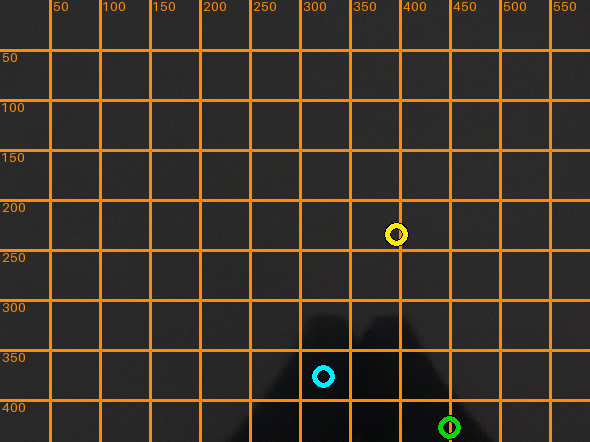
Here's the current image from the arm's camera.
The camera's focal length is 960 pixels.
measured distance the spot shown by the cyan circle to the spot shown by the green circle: 1.5 centimeters.
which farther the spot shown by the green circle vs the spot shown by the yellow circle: The spot shown by the yellow circle.
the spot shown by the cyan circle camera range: 9.9 centimeters.
